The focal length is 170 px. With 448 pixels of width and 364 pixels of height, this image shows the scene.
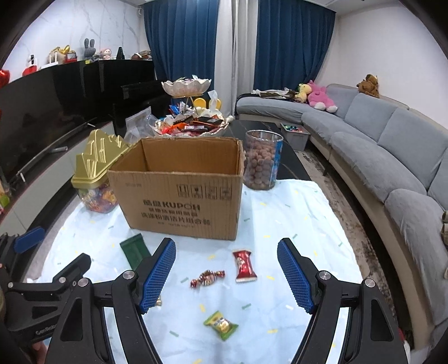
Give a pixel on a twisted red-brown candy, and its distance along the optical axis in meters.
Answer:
[207, 278], 0.247 meters

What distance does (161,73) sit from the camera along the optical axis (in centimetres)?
212.1

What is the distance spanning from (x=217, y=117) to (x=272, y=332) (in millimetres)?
670

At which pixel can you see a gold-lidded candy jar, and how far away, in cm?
(96, 174), 32.0 cm

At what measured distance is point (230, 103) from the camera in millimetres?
2337

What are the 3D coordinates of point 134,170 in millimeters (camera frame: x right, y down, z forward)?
(-205, -50, 344)

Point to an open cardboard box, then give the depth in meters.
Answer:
[179, 191], 0.255 meters

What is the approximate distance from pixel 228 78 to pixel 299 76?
109.5cm

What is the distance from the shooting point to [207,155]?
0.374 meters

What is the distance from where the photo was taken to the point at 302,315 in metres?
0.203

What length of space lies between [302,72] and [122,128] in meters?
2.632

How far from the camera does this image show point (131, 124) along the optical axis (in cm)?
52.2

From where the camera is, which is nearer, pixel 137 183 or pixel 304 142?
pixel 137 183

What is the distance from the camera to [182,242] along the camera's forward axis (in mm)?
321

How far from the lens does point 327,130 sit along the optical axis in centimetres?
116.5

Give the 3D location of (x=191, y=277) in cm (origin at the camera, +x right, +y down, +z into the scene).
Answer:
(-6.1, 14.3, 26.4)

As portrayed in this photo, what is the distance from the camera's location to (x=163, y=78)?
7.105 ft

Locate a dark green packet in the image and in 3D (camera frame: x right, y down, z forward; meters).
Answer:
(134,250), at (-0.177, 0.112, 0.286)

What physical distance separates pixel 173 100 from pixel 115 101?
115.1 cm

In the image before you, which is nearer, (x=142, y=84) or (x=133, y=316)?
(x=133, y=316)

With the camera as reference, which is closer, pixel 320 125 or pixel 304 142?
pixel 320 125

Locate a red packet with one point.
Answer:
[244, 265]

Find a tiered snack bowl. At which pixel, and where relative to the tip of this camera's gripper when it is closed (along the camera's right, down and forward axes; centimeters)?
(193,123), offset (-12.1, -28.7, 45.3)
